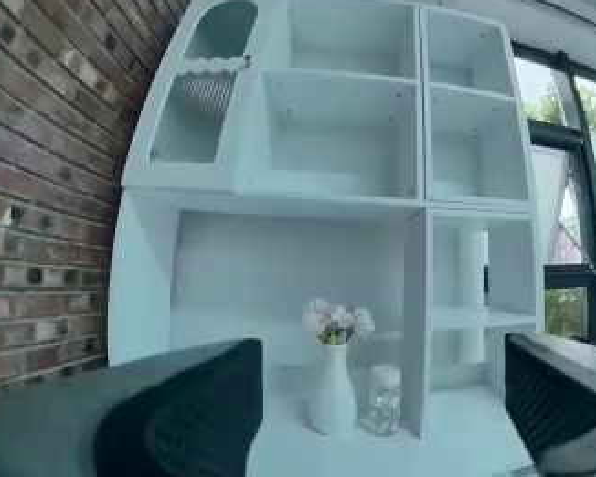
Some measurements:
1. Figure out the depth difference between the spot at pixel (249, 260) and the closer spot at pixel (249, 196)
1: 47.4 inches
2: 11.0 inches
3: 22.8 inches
2
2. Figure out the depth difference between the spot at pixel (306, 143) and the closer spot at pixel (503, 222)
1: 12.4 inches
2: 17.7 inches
1
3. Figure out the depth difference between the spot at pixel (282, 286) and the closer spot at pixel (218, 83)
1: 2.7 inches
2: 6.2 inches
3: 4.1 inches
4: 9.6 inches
4
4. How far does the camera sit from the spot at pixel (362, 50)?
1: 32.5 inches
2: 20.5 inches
1
